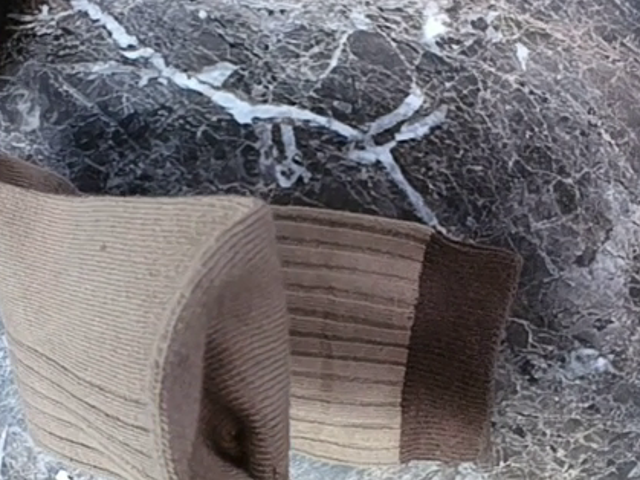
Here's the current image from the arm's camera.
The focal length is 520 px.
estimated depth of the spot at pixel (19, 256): 122 millimeters.
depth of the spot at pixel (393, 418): 154 millimeters.
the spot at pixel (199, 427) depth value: 88 millimeters.
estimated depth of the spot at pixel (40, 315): 119 millimeters.
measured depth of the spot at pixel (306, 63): 166 millimeters.
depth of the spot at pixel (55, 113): 175 millimeters.
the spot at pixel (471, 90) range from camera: 161 millimeters.
